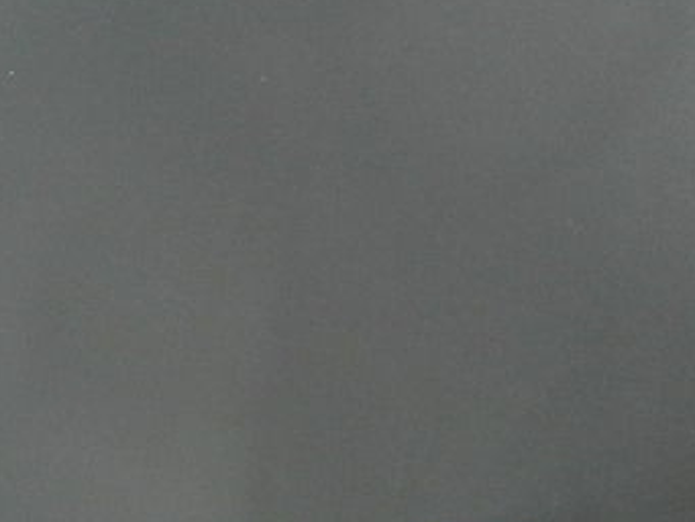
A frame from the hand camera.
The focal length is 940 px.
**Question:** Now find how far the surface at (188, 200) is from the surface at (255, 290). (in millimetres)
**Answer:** Roughly 35 mm

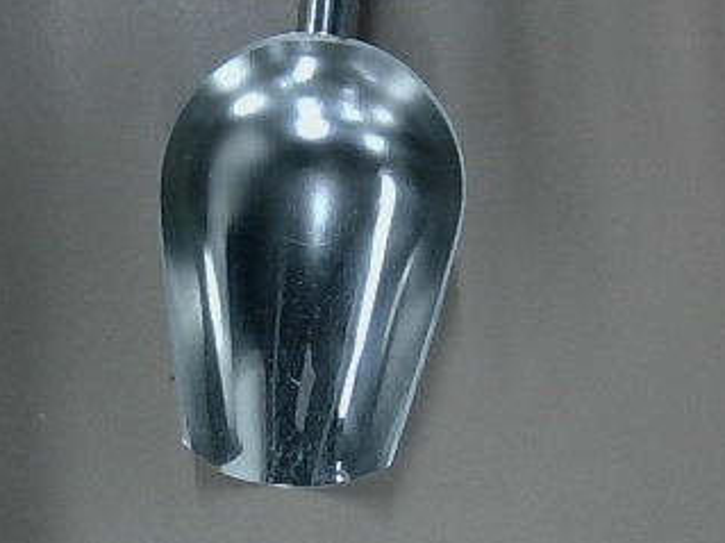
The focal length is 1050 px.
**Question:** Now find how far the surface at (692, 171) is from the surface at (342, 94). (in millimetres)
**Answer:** Roughly 138 mm

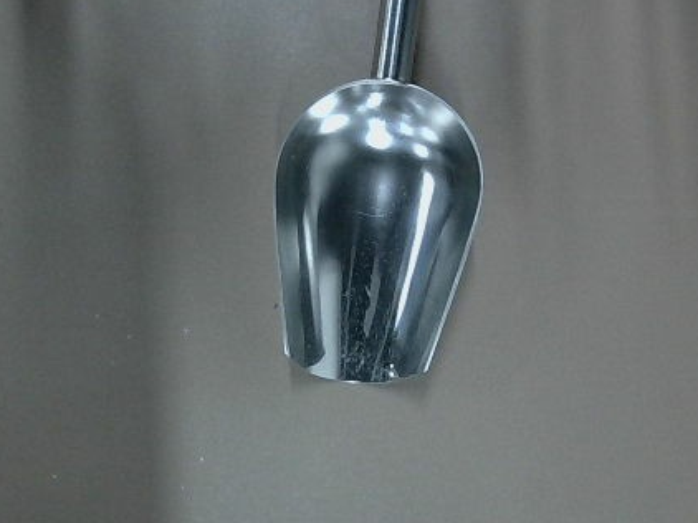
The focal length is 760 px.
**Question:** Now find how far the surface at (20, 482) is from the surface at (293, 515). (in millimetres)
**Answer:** Roughly 132 mm

